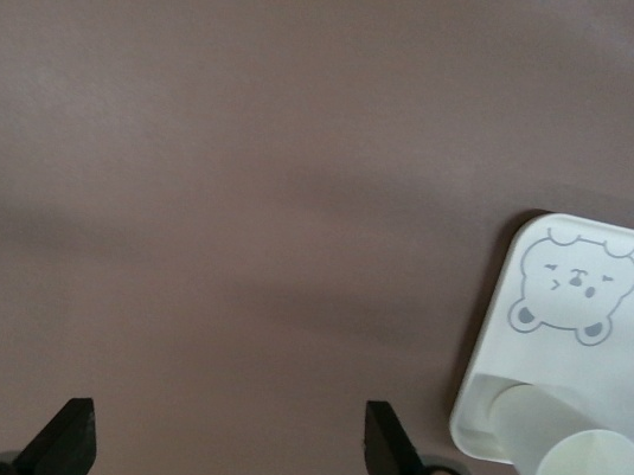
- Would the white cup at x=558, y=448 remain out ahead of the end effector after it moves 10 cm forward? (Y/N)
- Y
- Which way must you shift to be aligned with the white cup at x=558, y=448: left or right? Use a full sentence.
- Horizontally, the white cup at x=558, y=448 is offset from the gripper to the right.
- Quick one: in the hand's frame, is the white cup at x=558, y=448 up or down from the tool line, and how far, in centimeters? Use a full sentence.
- Measured in the wrist cam image, the white cup at x=558, y=448's vertical distance from the end effector's aim line is 8.8 cm down.
